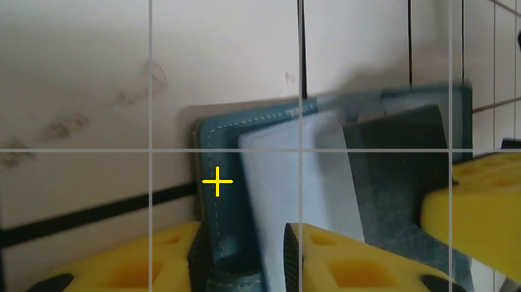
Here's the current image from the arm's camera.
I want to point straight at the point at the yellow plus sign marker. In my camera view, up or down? Up.
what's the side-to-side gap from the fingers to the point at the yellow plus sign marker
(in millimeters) Left 8 mm.
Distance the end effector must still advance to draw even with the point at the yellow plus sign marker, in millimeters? 10 mm.
